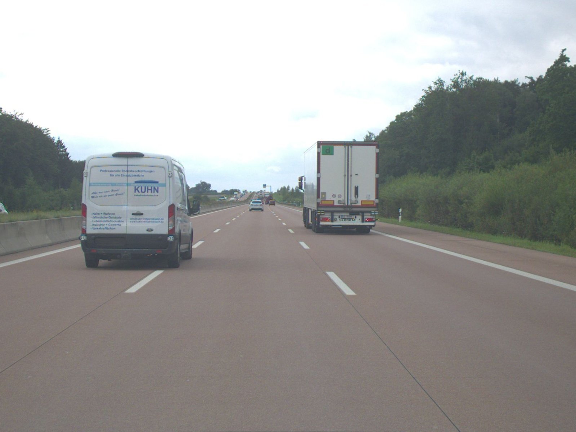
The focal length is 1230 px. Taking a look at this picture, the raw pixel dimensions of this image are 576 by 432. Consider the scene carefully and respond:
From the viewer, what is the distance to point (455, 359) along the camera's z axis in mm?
11821

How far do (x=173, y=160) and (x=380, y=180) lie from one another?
27769 millimetres

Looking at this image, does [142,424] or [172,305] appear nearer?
[142,424]

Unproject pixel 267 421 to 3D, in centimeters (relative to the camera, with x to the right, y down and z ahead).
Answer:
(-14, 140, 843)

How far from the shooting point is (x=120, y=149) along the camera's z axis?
76.5 ft

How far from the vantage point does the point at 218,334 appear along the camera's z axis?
44.7 feet

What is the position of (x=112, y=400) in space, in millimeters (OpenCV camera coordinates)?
(-1317, 1376, 9251)

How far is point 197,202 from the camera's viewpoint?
27.9 metres

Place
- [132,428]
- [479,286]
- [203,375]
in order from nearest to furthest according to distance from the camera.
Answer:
1. [132,428]
2. [203,375]
3. [479,286]

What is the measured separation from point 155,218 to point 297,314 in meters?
7.90

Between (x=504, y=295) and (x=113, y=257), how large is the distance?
7842 millimetres

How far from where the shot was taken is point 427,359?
11.7 m

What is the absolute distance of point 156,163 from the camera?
925 inches

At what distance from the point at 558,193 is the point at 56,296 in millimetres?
39763

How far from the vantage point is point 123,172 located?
23463 millimetres

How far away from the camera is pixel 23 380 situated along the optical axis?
33.3 feet

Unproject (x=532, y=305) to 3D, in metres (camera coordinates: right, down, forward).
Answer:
(3.49, 1.27, 17.65)

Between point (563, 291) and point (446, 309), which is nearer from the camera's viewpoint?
point (446, 309)

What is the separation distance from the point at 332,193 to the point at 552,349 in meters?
37.7

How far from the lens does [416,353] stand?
12.1 metres

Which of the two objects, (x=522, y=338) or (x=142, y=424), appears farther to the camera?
(x=522, y=338)

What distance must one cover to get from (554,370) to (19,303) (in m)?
8.80

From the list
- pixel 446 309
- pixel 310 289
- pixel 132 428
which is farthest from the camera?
pixel 310 289
